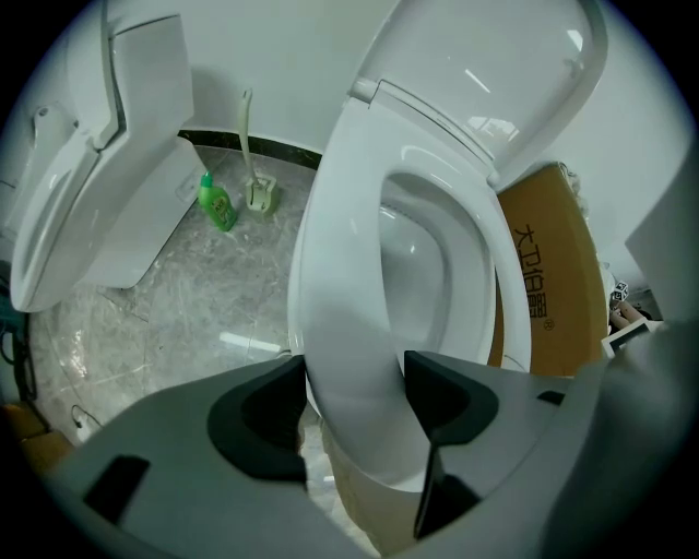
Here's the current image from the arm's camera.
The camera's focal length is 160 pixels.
**Question:** Identify whichever of point <436, 228> and point <215, 285> lies farther from the camera.
**Answer:** Point <215, 285>.

**Question:** in the picture how much farther away point <200, 311> is than point <457, 247>
**Answer:** Approximately 11.8 centimetres.

**Question:** dist point <457, 247> to point <232, 289>?
**Answer:** Approximately 63.9 centimetres.

**Question:** What's the camera's distance to point <232, 289>?
**Answer:** Approximately 47.2 centimetres.

**Question:** Tell me how far into the scene point <210, 320> sits, measured from the camera.
**Answer:** Approximately 42.9 centimetres.

**Question:** how far apart point <215, 285> and point <452, 258>
**Answer:** Approximately 67.9 centimetres.

**Question:** Let me know the depth of point <452, 258>.
**Answer:** Approximately 31.8 centimetres.

